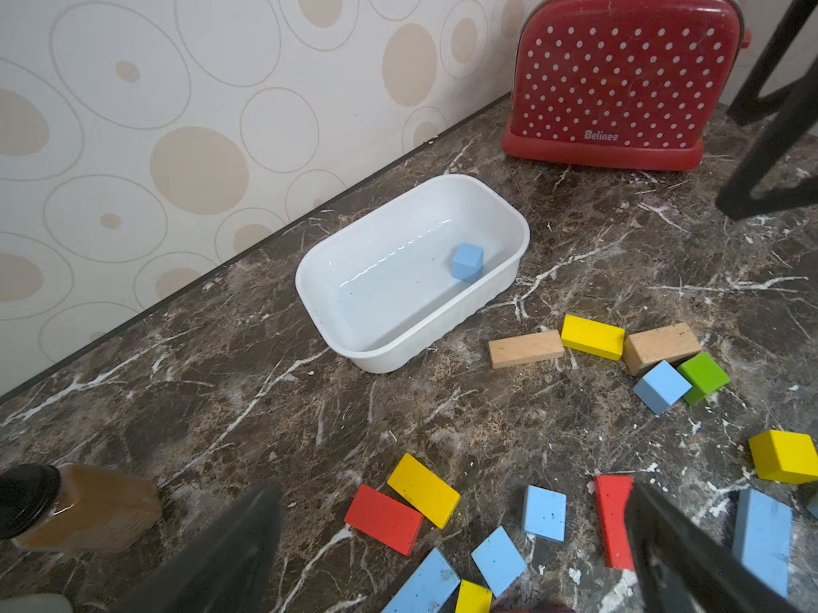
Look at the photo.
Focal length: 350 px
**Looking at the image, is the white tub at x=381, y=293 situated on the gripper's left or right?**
Left.

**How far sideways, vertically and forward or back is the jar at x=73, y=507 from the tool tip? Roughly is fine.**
28 centimeters left; 15 centimeters down; 10 centimeters forward.

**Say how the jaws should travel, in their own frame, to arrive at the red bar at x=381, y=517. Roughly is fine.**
6 centimeters left; 19 centimeters down; 12 centimeters forward.

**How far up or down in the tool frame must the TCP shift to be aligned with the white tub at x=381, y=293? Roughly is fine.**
9 centimeters down.

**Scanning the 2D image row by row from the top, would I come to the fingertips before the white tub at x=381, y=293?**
Nope.

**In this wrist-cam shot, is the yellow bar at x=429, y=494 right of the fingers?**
Nope.

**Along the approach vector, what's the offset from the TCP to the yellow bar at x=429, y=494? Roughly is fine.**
13 centimeters.

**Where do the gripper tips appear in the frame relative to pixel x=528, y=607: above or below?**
Above.

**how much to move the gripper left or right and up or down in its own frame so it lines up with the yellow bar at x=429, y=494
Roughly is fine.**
2 centimeters left; 18 centimeters down.

